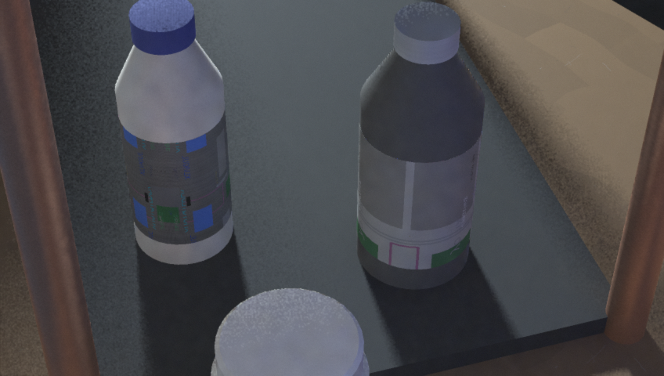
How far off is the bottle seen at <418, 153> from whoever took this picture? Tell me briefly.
It's roughly 59.9 cm from the lens.
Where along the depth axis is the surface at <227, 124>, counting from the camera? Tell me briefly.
Looks like 75.7 cm.
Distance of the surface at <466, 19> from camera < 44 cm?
no
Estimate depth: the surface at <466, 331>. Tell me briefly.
Close to 64.2 cm.
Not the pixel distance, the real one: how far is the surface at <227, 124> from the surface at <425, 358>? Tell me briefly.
Around 20.5 cm, point to point.
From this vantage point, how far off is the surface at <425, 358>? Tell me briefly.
That's 62.9 cm.
